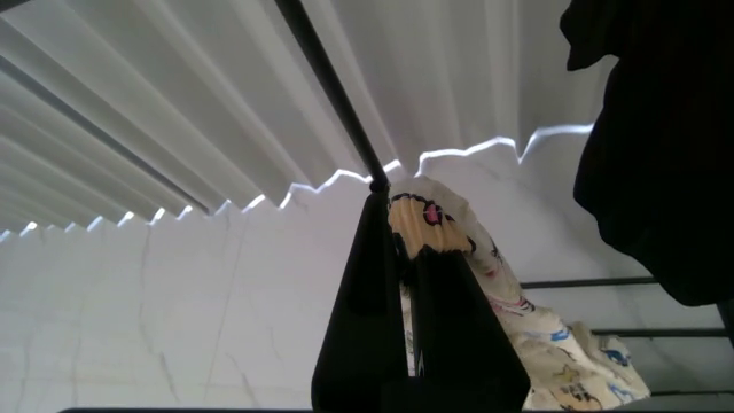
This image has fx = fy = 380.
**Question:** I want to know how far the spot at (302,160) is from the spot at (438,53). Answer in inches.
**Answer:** 26.3 in.

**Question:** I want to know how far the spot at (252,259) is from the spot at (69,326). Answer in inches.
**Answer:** 35.1 in.

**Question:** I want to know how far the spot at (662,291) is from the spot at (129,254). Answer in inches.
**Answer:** 78.4 in.

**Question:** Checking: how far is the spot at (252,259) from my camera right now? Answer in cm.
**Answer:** 146.6 cm.

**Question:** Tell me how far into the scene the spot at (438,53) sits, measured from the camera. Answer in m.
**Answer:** 1.106 m.

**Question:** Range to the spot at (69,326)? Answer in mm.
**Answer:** 1587 mm.

